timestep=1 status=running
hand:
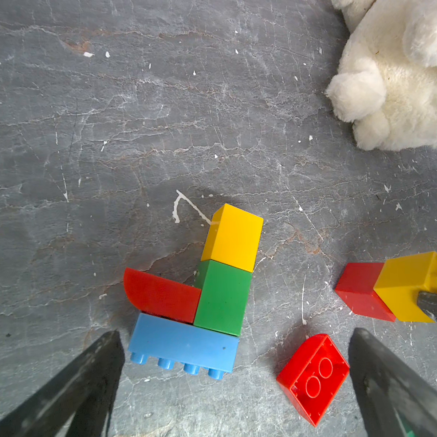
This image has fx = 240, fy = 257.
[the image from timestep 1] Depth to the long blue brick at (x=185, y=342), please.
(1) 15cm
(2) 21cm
(1)
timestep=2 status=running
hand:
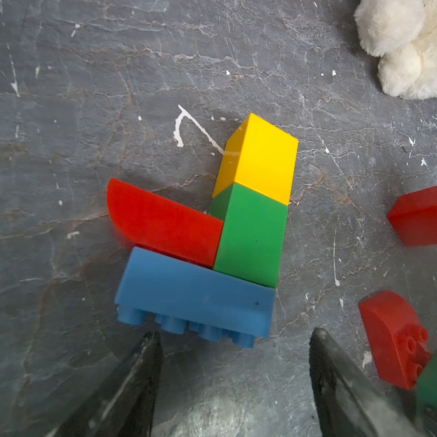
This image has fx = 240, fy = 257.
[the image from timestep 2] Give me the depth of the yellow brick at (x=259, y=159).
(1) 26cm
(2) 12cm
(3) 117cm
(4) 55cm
(2)
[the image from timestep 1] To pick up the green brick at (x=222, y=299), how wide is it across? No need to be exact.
3cm
